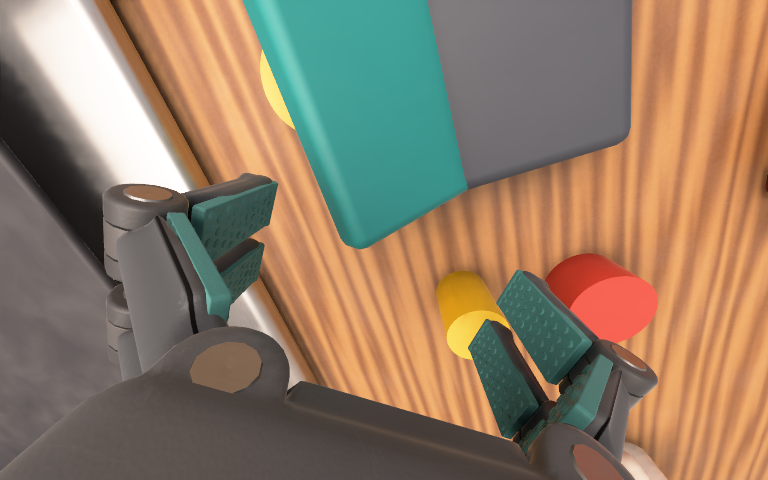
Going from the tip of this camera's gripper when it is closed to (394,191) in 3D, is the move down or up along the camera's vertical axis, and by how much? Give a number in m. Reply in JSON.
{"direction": "up", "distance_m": 0.038}

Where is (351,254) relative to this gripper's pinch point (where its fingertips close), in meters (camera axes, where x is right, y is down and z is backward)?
(-0.025, -0.005, -0.081)

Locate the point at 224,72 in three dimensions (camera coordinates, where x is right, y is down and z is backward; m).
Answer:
(-0.098, -0.103, -0.166)

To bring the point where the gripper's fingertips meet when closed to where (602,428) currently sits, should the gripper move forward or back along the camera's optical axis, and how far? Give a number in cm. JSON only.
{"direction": "back", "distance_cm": 7.4}

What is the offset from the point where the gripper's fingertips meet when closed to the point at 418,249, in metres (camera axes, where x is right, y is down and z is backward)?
(0.026, -0.009, -0.078)

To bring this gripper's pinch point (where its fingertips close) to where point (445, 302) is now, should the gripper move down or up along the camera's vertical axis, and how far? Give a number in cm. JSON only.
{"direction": "down", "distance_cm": 2.8}

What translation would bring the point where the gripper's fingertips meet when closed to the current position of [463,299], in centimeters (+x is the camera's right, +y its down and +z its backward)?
(5.3, 2.3, -5.1)

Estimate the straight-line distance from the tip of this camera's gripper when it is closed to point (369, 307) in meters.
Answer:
0.11

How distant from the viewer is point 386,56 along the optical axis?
0.11 m

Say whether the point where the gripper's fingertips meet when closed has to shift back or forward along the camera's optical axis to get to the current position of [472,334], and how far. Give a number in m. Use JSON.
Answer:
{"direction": "forward", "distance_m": 0.044}

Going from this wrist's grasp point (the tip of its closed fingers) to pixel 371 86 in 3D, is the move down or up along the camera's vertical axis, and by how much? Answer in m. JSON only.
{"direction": "up", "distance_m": 0.077}

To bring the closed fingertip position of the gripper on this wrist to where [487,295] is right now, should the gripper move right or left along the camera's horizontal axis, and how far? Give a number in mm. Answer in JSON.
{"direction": "right", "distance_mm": 71}

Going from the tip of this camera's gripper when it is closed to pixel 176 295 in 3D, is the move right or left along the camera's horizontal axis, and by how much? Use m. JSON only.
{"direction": "left", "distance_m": 0.036}

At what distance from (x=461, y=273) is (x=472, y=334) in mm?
50

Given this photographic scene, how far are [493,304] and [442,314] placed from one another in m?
0.04

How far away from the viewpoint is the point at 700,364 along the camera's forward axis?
9.34 inches

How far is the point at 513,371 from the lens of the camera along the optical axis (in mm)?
106

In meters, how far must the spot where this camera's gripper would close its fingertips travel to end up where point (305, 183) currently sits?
0.10

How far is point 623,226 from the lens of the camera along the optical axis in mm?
193
